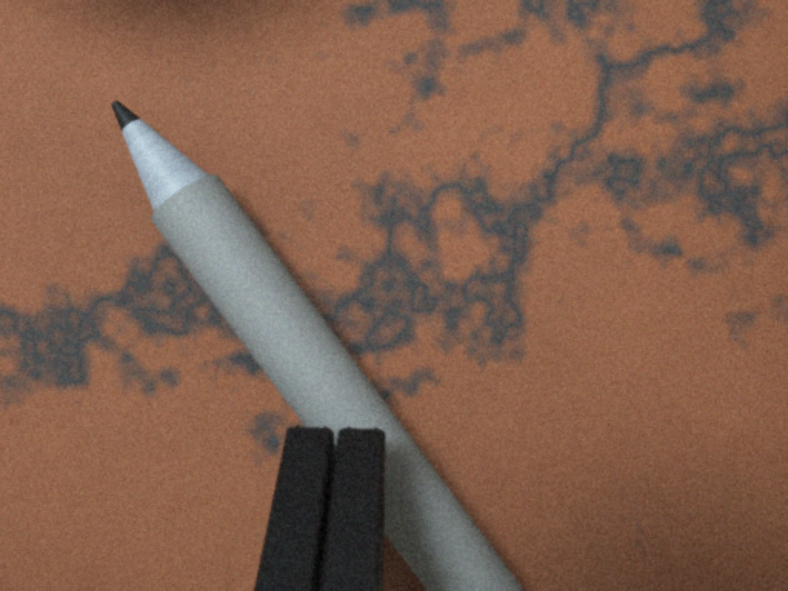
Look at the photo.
Between the point at (553, 5) and the marker, the end-of-arm tool is nearest to the marker.
The Euclidean distance from the gripper fingertips to the point at (219, 270) is 41 millimeters.
The horizontal offset in the image from the tool tip to the point at (53, 402) is 60 millimeters left.
The forward offset of the point at (53, 402) from the gripper's fingertips along the tool axis is 19 millimeters.
